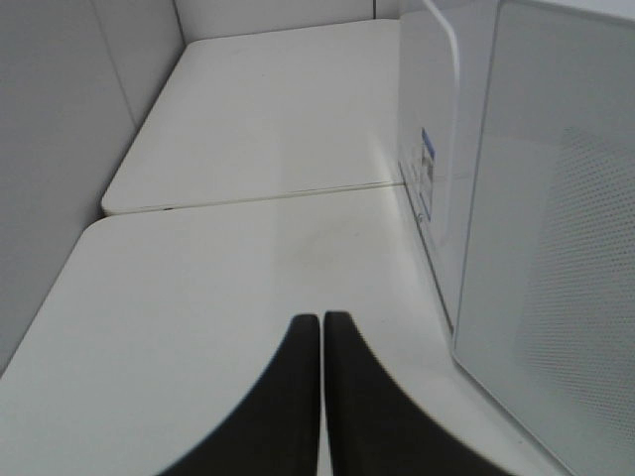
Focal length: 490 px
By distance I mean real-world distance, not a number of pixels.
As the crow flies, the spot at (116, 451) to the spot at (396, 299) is 232 millimetres.
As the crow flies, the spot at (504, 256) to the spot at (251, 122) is 506 millimetres.
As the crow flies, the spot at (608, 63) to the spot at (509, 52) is 48 millimetres.
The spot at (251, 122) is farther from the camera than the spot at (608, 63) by 531 millimetres.
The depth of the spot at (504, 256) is 269 millimetres.
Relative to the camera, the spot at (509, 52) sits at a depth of 217 millimetres.
